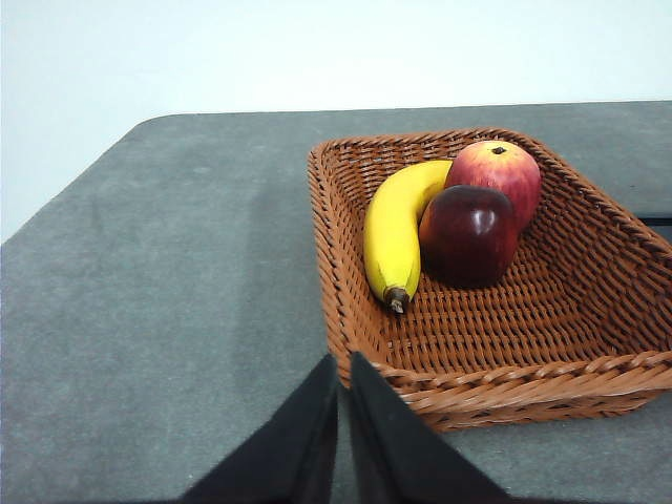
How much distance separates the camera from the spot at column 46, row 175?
73.7 cm
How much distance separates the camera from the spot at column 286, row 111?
72.7 cm
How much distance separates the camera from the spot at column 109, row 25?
64.7 cm
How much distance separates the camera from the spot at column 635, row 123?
63.5 cm
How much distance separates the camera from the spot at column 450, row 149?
43.4 cm
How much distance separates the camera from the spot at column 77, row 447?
24.4 cm
